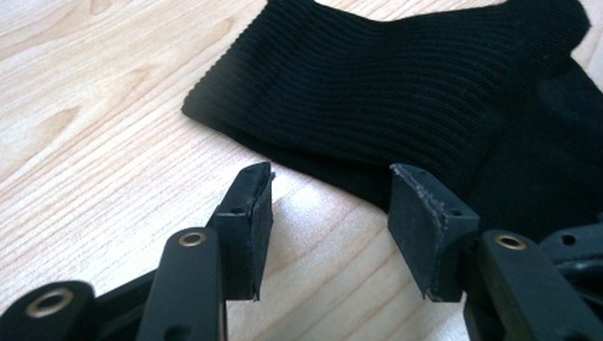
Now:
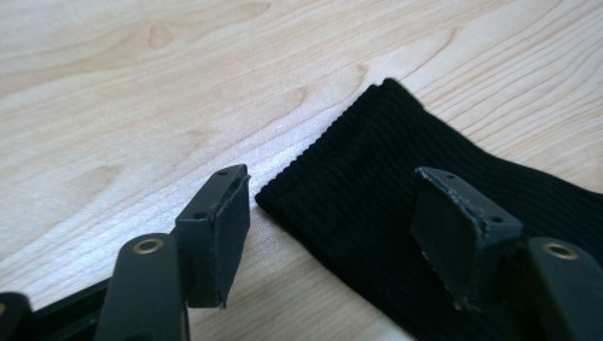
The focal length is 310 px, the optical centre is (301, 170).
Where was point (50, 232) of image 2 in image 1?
[26, 165]
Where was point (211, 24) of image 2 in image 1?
out of view
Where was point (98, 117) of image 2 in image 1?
[55, 75]
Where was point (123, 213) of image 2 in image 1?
[84, 141]
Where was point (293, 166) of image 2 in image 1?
[224, 76]
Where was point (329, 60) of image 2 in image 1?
out of view
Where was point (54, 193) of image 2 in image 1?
[26, 137]
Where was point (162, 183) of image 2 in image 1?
[115, 113]
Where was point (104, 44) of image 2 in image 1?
[53, 20]
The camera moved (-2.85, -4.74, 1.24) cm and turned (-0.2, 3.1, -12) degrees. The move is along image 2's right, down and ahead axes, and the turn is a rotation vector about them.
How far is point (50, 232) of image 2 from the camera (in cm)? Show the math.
In image 1: (26, 165)
Lens distortion: small
Without the rotation = (26, 165) rotated by (0.2, -3.1, 12) degrees = (2, 102)
Parallax in y = 102 - 232 = -130 px
Pixels from centre = 102 - 170 = -68 px
Depth = (focal length × move down - pixels from centre × move ahead) / parallax = (310 × (-4.74) - (-68) × 1.24) / (-130) = (-1469.4 - (-84.32)) / (-130) = -1385.08 / (-130) = 10.7 cm
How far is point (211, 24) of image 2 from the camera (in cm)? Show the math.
In image 1: out of view, so can't triangulate
Estimated depth ≈ 15.2 cm
